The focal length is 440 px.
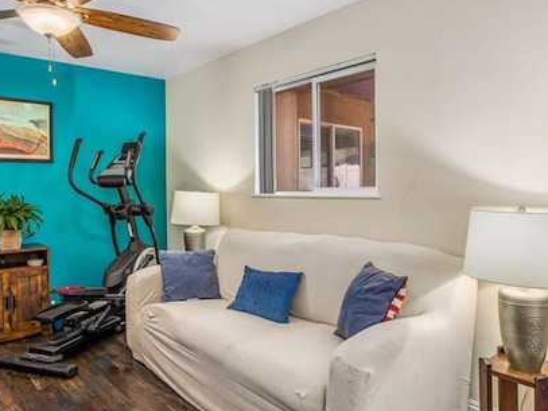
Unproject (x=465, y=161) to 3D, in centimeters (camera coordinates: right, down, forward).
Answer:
(103, -24, 237)

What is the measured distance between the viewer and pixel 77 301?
337cm

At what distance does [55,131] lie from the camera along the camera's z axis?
4.08 metres

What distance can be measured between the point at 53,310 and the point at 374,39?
9.97ft

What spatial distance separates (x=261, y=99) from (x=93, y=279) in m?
2.48

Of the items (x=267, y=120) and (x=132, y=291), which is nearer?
(x=132, y=291)

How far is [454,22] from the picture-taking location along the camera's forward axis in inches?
93.8

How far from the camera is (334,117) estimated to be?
3.30m

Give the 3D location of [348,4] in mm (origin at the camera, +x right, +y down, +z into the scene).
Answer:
(489, -1332, 2880)

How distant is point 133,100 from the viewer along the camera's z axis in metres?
4.58

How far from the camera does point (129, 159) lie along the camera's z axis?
3.74 meters

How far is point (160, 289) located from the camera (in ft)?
10.3

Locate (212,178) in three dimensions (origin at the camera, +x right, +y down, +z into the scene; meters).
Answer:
(-0.61, -0.27, 4.24)

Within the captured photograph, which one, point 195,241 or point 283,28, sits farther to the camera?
point 195,241

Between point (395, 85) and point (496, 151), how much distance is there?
2.41 ft

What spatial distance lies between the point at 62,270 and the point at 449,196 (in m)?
3.53

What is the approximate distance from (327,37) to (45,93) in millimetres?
2704

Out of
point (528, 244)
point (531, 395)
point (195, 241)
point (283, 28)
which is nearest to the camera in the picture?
point (528, 244)

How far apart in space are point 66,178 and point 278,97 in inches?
86.4

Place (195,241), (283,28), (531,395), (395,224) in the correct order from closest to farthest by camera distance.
(531,395), (395,224), (283,28), (195,241)

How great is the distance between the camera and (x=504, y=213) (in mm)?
1805

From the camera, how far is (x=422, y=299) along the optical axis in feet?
7.26

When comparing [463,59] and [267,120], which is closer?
[463,59]
